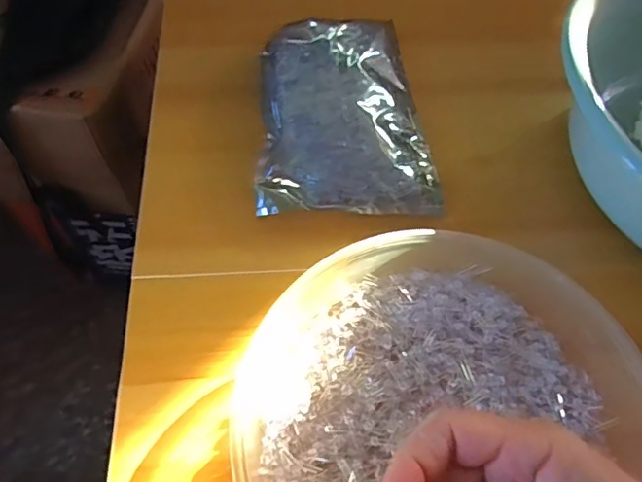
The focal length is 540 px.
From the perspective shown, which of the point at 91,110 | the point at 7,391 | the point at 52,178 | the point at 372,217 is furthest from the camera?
the point at 7,391

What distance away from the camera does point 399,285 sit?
0.349m

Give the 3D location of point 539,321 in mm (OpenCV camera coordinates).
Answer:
(140, 51, 349)

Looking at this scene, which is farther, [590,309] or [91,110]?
[91,110]

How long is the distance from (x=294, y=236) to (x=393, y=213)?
7.2cm

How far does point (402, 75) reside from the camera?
446 millimetres

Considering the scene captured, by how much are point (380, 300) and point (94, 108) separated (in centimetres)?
33.4

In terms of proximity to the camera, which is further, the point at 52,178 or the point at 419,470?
the point at 52,178

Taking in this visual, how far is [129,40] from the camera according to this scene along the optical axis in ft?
1.826

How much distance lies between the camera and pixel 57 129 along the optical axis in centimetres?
50.9

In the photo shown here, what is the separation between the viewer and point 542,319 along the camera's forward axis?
34.7cm

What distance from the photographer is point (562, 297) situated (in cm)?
33.3

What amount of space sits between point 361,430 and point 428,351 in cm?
6.3

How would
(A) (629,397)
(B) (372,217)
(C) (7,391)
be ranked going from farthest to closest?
(C) (7,391) → (B) (372,217) → (A) (629,397)

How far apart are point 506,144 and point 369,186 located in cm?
12.4

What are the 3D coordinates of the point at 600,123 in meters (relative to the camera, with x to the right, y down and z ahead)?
(0.165, -0.069, 0.321)

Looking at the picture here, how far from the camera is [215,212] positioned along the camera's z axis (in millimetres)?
383

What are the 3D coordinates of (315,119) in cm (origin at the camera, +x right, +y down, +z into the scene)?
(-0.4, -8.9, 39.8)

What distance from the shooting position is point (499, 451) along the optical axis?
0.214 m

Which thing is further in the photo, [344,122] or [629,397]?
[344,122]

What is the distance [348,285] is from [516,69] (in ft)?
0.770

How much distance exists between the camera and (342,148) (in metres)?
0.392

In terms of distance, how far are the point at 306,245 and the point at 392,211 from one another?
65mm
